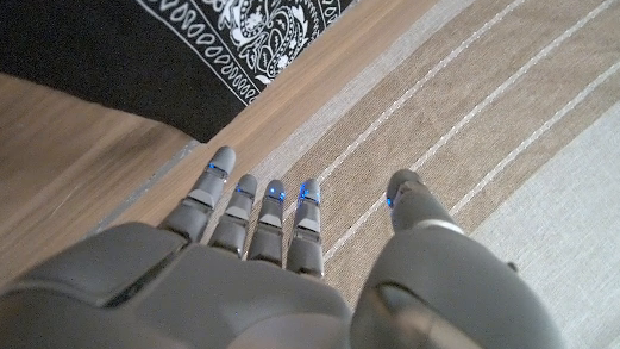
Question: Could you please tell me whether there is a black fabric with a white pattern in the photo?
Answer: Yes, there is a black fabric with a white pattern.

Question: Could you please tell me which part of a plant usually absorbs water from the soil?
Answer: The roots usually absorb water from the soil.

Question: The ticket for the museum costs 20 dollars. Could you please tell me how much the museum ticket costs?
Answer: The museum ticket costs 20 dollars.

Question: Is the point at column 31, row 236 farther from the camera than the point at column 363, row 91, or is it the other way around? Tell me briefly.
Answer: Farther: the point at column 363, row 91

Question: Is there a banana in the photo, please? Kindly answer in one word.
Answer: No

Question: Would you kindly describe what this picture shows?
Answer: A grey robotic hand with small blue lights on its fingers is held above a wooden surface with a striped beige and white cloth and a black-and-white patterned fabric.

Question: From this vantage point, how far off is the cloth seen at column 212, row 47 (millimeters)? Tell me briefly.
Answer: Depth: 157 mm.

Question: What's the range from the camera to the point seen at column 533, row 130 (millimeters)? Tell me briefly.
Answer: 548 mm from the camera.

